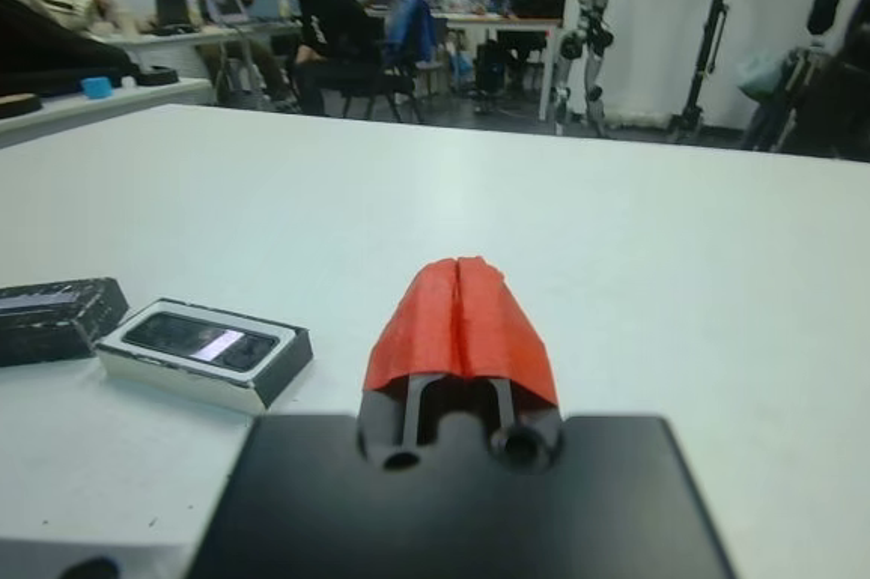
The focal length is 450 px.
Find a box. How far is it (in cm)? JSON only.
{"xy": [203, 354], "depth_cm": 23.4}
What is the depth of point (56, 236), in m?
0.406
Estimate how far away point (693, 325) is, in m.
0.289
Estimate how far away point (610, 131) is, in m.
3.381
